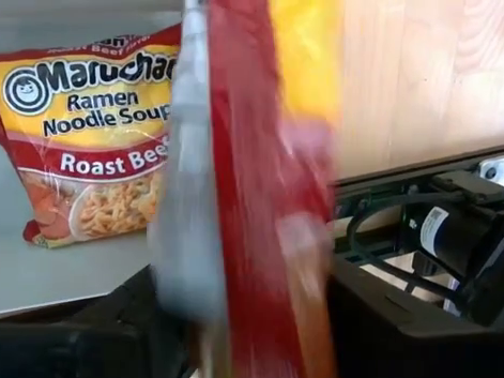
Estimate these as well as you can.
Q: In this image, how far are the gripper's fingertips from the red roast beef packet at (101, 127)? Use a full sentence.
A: The Euclidean distance from the gripper fingertips to the red roast beef packet at (101, 127) is 4.3 inches.
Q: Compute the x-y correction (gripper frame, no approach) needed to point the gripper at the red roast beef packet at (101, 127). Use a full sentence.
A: To center the red roast beef packet at (101, 127) on the tool axis, the gripper moves 2.6 inches left and 1.0 inches up.
